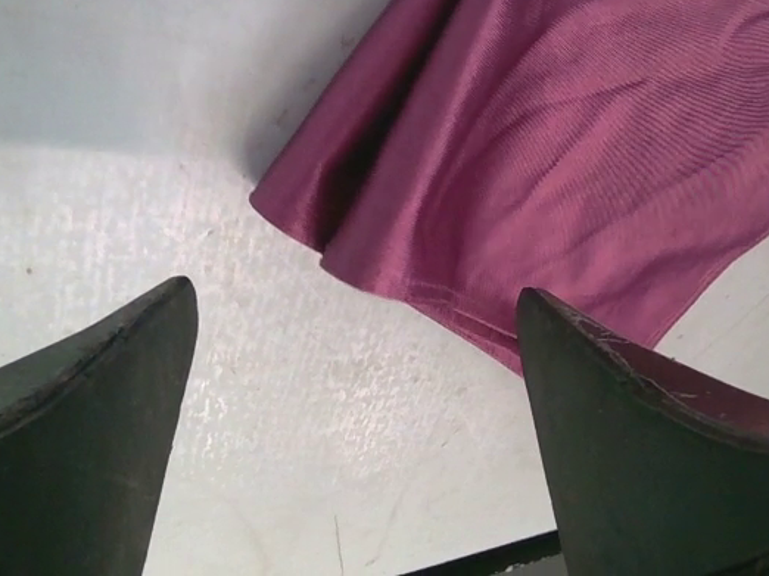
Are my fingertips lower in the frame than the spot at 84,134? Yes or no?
Yes.
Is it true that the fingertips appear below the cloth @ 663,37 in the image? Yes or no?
Yes.
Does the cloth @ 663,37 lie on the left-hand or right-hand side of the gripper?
Right.
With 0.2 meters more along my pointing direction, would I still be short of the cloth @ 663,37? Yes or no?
No.
